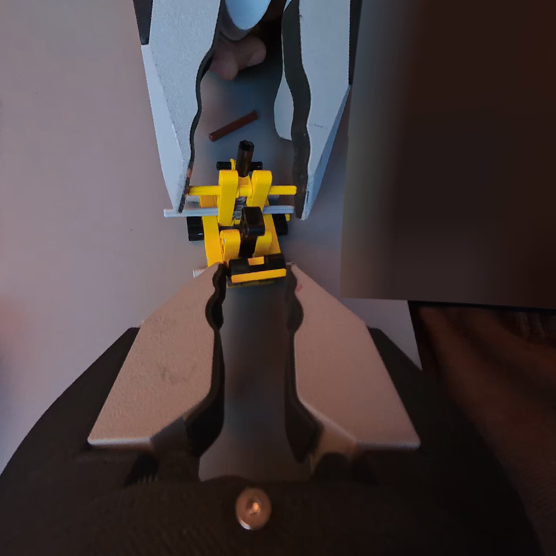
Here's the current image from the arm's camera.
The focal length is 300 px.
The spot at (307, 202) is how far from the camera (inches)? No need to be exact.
6 inches.

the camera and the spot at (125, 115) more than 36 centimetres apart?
No.

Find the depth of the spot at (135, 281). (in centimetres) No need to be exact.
15 centimetres.

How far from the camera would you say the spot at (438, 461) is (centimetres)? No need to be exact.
6 centimetres.

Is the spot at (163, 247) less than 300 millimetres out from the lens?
Yes.

